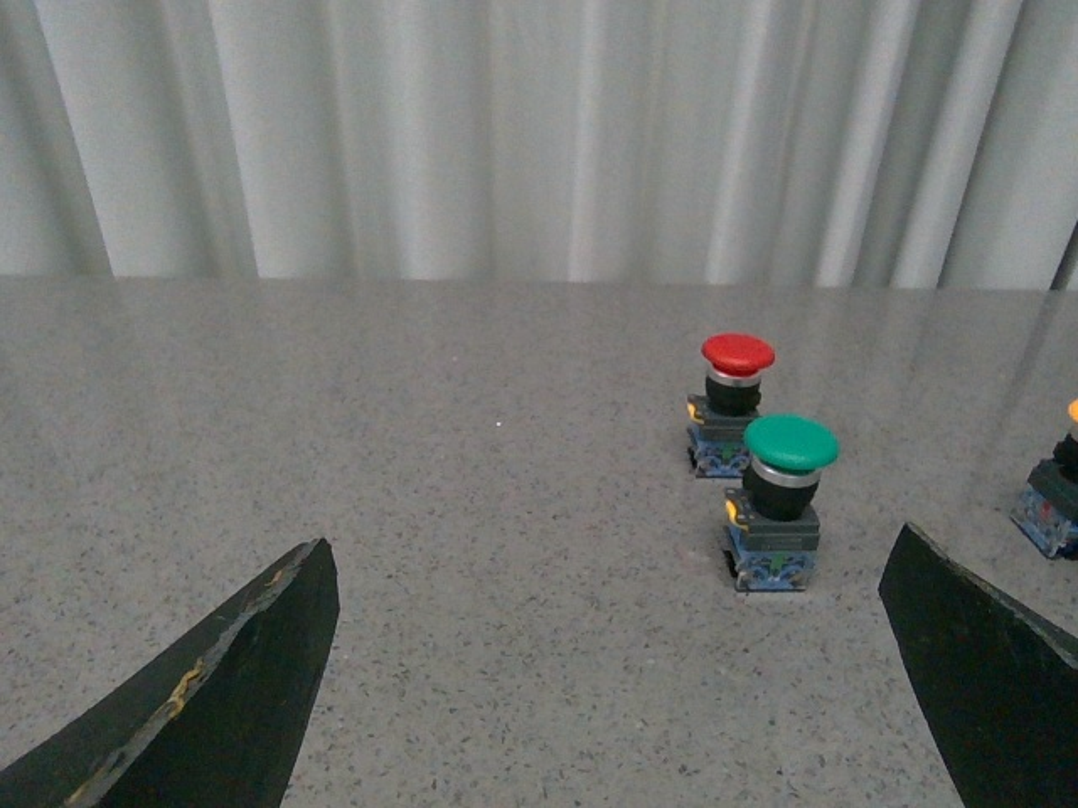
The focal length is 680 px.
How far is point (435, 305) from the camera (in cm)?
61.5
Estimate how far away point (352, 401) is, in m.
0.455
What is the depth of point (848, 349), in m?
0.545
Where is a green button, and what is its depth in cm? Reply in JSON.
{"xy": [795, 445], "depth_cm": 27.5}
